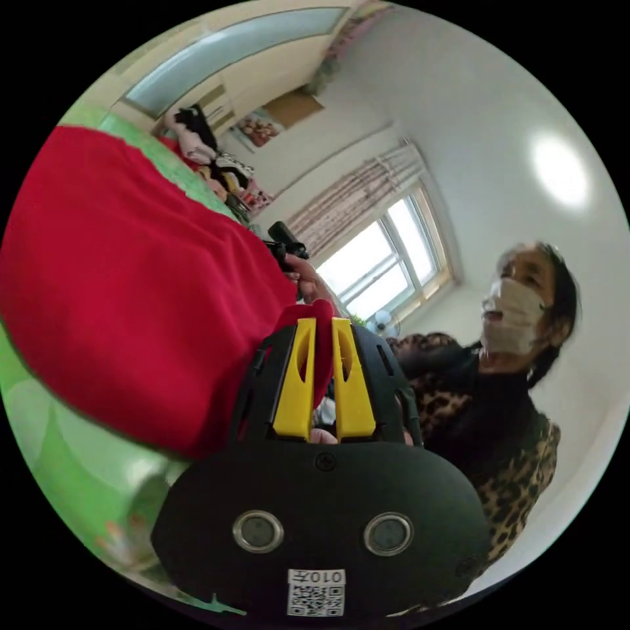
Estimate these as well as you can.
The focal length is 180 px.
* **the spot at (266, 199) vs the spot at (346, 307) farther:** spot at (346, 307)
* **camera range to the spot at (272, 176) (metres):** 1.81
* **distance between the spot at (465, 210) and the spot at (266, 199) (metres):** 2.81
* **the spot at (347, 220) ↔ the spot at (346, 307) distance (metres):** 1.50
